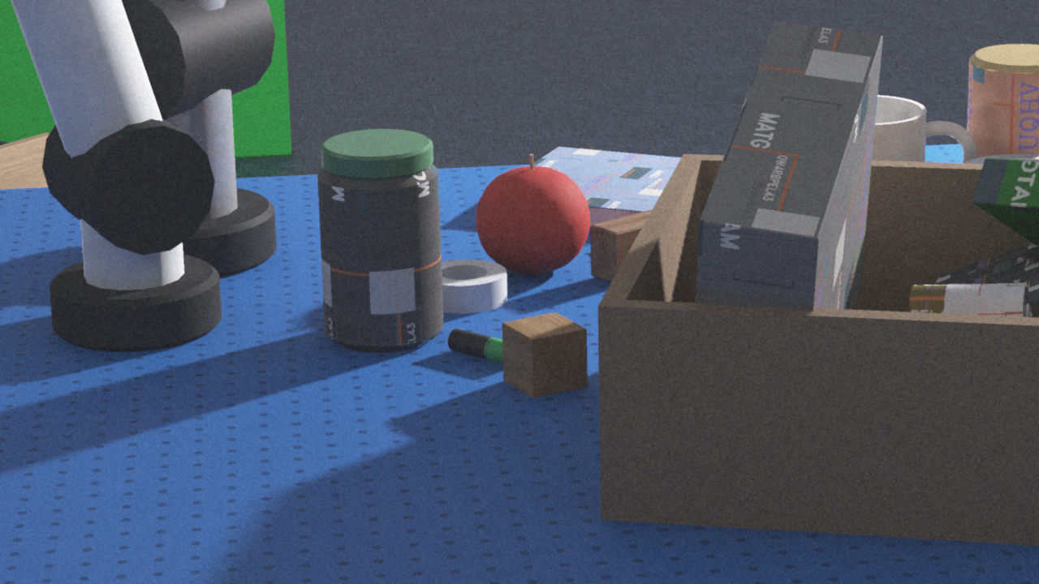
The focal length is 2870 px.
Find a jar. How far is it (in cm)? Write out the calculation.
Pixel: (380, 240)
Opposite edges: (376, 129), (383, 352)
Size in the image = sqrt((383 - 376)**2 + (352 - 129)**2) = 223 px
True size ~ 14.1 cm
Depth = focal length * true size / size in the image = 2870 * 14.1 / 223 = 181.5 cm
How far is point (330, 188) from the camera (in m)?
1.768
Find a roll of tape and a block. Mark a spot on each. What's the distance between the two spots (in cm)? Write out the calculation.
Roll of tape: pixel (472, 285), depth ~ 186.0 cm
Block: pixel (545, 354), depth ~ 170.5 cm
Difference in the image plane ~ 6.1 cm
Depth difference = 186.0 - 170.5 = 15.5 cm
Straight-line distance = sqrt(difference in the image plane**2 + depth difference**2) = sqrt(6.1**2 + 15.5**2) = 16.7 cm
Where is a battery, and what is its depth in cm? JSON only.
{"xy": [476, 345], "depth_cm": 177.4}
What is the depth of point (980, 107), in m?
2.030
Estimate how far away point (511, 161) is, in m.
4.675
